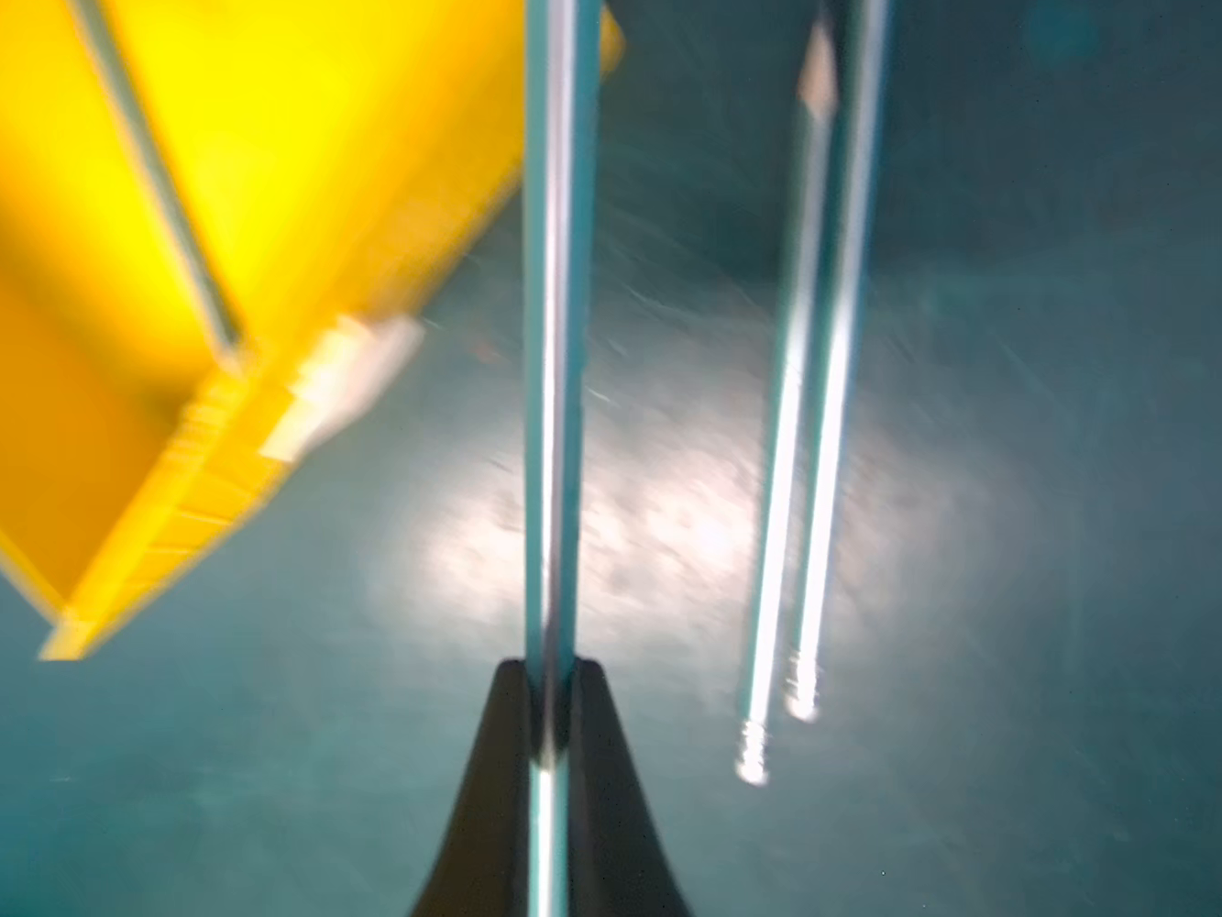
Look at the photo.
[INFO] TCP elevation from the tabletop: 8.0 cm
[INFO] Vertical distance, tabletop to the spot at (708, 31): 0.0 cm
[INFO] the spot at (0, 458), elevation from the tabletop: 4.7 cm
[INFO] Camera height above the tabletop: 15.8 cm
